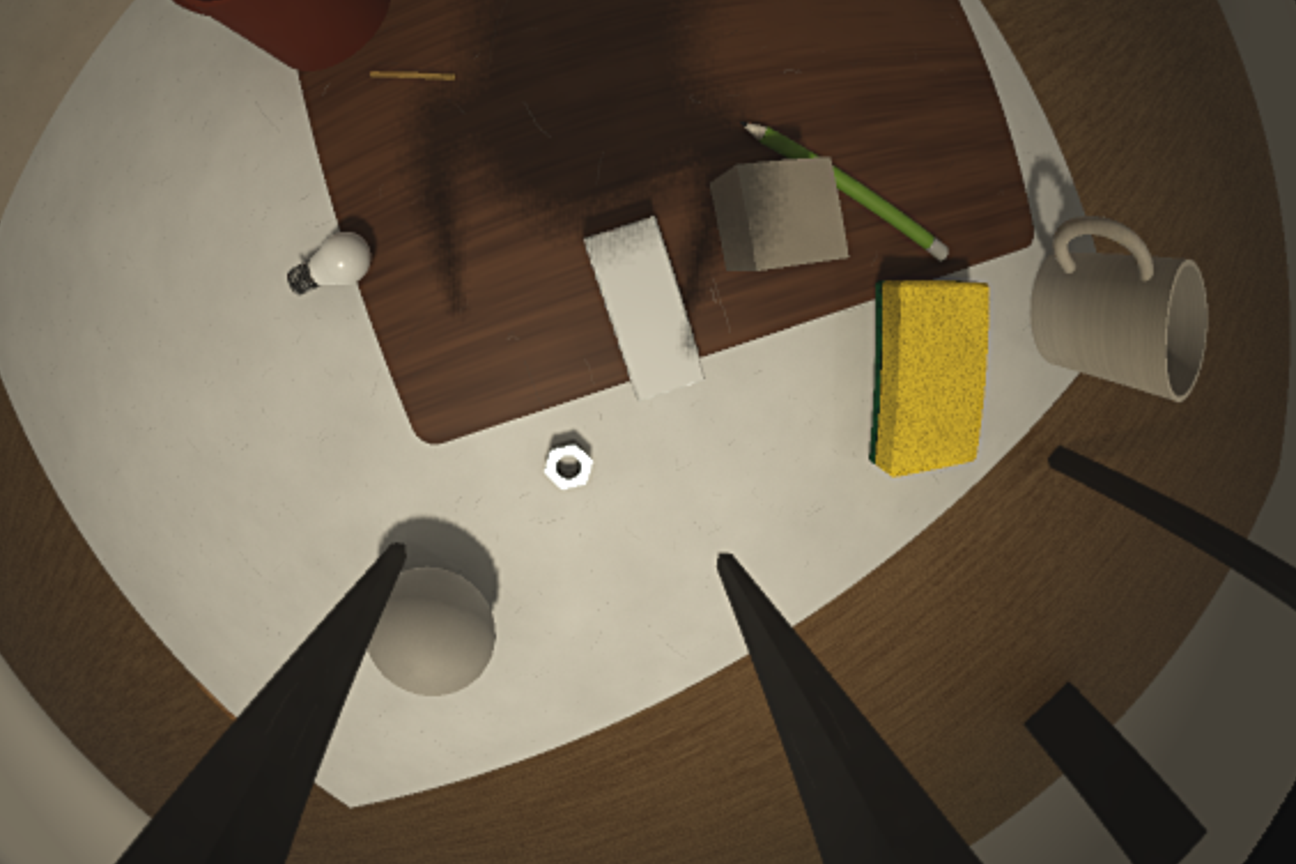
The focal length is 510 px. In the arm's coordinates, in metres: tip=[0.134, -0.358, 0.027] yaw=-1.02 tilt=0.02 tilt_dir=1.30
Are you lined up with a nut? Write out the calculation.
Nut: at (568, 474)
Where the gripper would land: (568, 434)
Gap right in the picture ≈ 0.000 m
Gap up in the picture ≈ -0.019 m
Picture right, in the arm's axes = (cos(yaw), sin(yaw)) = (cos(-1.02), sin(-1.02)) = (0.523, -0.852)
Picture up, in the arm's axes = (-sin(yaw), cos(yaw)) = (0.852, 0.523)
Move = gap right · picture right + gap up · picture up = 0.000 · (0.523, -0.852) + (-0.019) · (0.852, 0.523) = (-0.016, -0.010) m
Target = tip + move = (0.134, -0.358) + (-0.016, -0.010) = (0.118, -0.368) m
Distance to move = √((-0.016)² + (-0.010)²) = 0.019 m
Lined up (within 0.02 m)? 0.019 < 0.02, so yes
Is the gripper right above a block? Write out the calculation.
Block: at (644, 309)
Where the gripper would land: (568, 434)
Gap right in the picture ≈ 0.029 m
Gap up in the picture ≈ 0.061 m
Picture right, in the arm's axes = (cos(yaw), sin(yaw)) = (cos(-1.02), sin(-1.02)) = (0.523, -0.852)
Picture up, in the arm's axes = (-sin(yaw), cos(yaw)) = (0.852, 0.523)
Move = gap right · picture right + gap up · picture up = 0.029 · (0.523, -0.852) + 0.061 · (0.852, 0.523) = (0.067, 0.007) m
Target = tip + move = (0.134, -0.358) + (0.067, 0.007) = (0.201, -0.351) m
Distance to move = √(0.067² + 0.007²) = 0.067 m
Lined up (within 0.02 m)? 0.067 ≥ 0.02, so no
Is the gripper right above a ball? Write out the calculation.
Ball: at (433, 633)
Where the gripper would land: (568, 434)
Gap right in the picture ≈ -0.057 m
Gap up in the picture ≈ -0.077 m
Picture right, in the arm's axes = (cos(yaw), sin(yaw)) = (cos(-1.02), sin(-1.02)) = (0.523, -0.852)
Picture up, in the arm's axes = (-sin(yaw), cos(yaw)) = (0.852, 0.523)
Move = gap right · picture right + gap up · picture up = -0.057 · (0.523, -0.852) + (-0.077) · (0.852, 0.523) = (-0.095, 0.008) m
Target = tip + move = (0.134, -0.358) + (-0.095, 0.008) = (0.039, -0.350) m
Distance to move = √((-0.095)² + 0.008²) = 0.095 m
Lined up (within 0.02 m)? 0.095 ≥ 0.02, so no
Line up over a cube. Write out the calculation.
Cube: at (780, 214)
Where the gripper would land: (568, 434)
Gap right in the picture ≈ 0.077 m
Gap up in the picture ≈ 0.102 m
Picture right, in the arm's axes = (cos(yaw), sin(yaw)) = (cos(-1.02), sin(-1.02)) = (0.523, -0.852)
Picture up, in the arm's axes = (-sin(yaw), cos(yaw)) = (0.852, 0.523)
Move = gap right · picture right + gap up · picture up = 0.077 · (0.523, -0.852) + 0.102 · (0.852, 0.523) = (0.127, -0.012) m
Target = tip + move = (0.134, -0.358) + (0.127, -0.012) = (0.261, -0.370) m
Distance to move = √(0.127² + (-0.012)²) = 0.128 m
Lined up before moving (within 0.02 m)? 0.128 ≥ 0.02, so no
